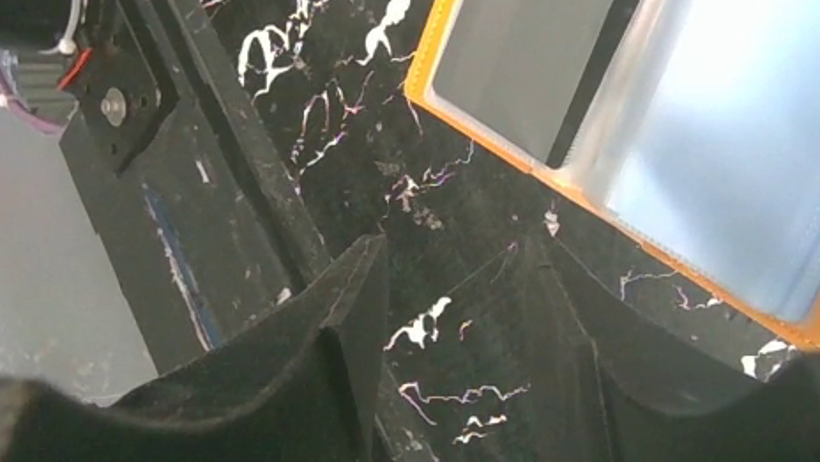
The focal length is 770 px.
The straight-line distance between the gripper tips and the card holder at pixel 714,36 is 0.091 metres.
